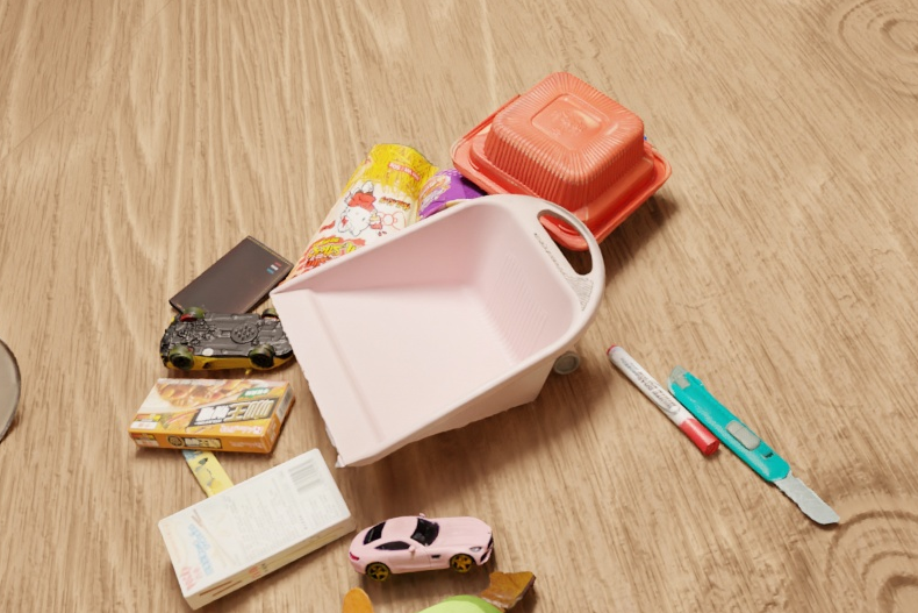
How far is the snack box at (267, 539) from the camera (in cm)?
94.4
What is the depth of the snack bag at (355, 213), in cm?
118.2
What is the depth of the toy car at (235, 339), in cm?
112.0
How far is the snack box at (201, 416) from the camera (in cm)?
106.2
